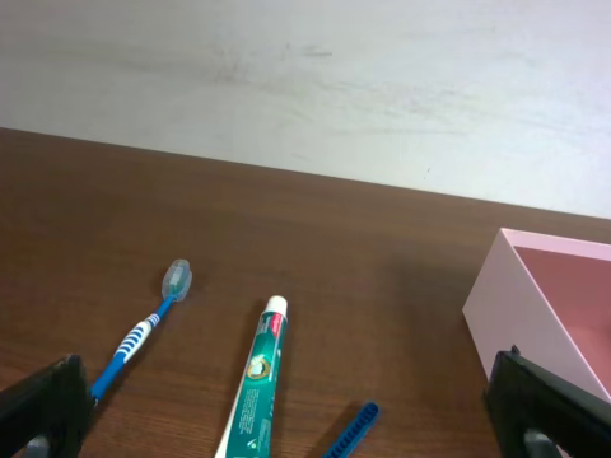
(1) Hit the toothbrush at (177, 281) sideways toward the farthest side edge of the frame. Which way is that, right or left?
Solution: right
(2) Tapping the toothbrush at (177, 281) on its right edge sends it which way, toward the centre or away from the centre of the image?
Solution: away from the centre
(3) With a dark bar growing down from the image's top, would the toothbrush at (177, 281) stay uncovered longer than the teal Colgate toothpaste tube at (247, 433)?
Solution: no
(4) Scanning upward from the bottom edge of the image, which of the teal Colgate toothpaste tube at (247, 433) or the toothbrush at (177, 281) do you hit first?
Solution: the teal Colgate toothpaste tube
